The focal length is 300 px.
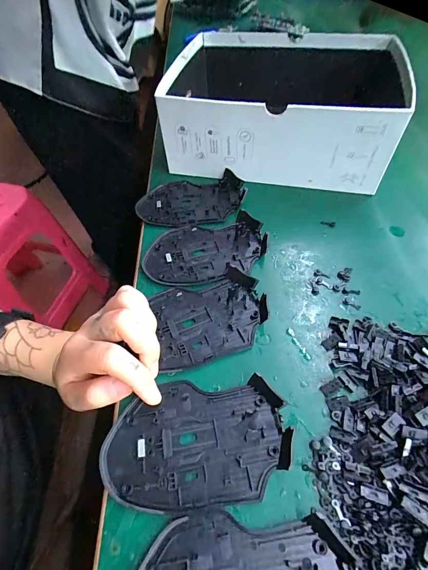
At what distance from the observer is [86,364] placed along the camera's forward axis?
0.669 feet

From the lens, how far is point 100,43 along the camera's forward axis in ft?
1.390

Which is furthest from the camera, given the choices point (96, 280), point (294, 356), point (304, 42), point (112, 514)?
point (96, 280)

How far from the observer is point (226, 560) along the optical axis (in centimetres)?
16.0

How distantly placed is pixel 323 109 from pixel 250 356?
22.1 centimetres

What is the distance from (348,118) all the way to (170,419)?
286 mm

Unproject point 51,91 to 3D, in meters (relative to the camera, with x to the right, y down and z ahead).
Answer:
(-0.239, -0.285, 0.446)

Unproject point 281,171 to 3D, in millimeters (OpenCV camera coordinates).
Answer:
(75, -125, 334)

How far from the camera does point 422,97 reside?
52.9 centimetres

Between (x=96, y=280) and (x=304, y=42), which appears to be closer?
(x=304, y=42)

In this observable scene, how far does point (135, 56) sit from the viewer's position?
0.607m

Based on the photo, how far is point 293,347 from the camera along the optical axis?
232 mm

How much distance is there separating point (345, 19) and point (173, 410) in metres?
0.450

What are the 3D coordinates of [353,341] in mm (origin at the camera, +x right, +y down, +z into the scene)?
(105, 43, 228)

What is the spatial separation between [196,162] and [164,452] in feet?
0.962

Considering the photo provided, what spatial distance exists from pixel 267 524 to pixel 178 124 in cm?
34.2

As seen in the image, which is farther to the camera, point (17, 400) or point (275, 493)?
point (17, 400)

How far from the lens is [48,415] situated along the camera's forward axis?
331 millimetres

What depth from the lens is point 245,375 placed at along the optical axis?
223mm

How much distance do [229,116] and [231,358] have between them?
226 mm

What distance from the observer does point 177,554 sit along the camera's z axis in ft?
0.528

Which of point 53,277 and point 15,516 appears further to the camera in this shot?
point 53,277

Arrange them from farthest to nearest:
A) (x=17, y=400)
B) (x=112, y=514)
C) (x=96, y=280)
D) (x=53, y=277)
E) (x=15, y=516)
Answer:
(x=53, y=277)
(x=96, y=280)
(x=17, y=400)
(x=15, y=516)
(x=112, y=514)
